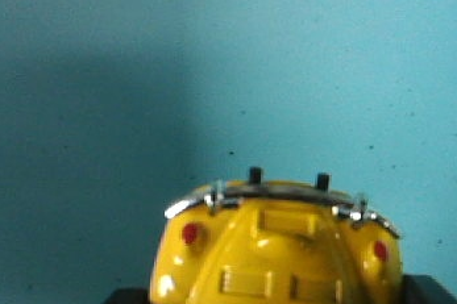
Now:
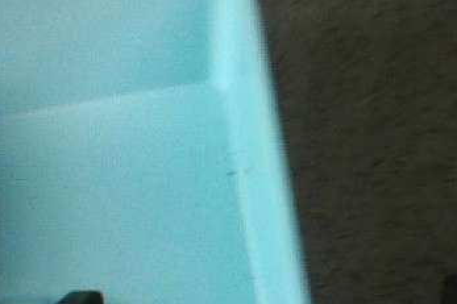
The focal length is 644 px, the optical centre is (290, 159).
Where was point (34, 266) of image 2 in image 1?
[245, 84]
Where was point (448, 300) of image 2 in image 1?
on the gripper
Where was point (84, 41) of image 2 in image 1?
out of view
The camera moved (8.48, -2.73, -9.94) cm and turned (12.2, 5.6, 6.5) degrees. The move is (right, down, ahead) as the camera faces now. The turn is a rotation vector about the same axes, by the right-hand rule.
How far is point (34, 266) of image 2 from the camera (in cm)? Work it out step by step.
Match in image 1: (245, 84)
Lens distortion: small
Without the rotation = (245, 84) rotated by (-12.2, -5.6, -6.5) degrees = (181, 231)
Parallax in x = 181 - 34 = 147 px
Pixels from centre = 181 - 290 = -109 px
Depth = (focal length * move right - pixels from centre * move ahead) / parallax = (644 * 8.48 - (-109) * (-9.94)) / 147 = (5461.12 - 1083.46) / 147 = 4377.66 / 147 = 29.8 cm
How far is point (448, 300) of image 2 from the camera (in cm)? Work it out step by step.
Match in image 1: it moves with the camera, so can't triangulate
Estimated depth: about 10.9 cm
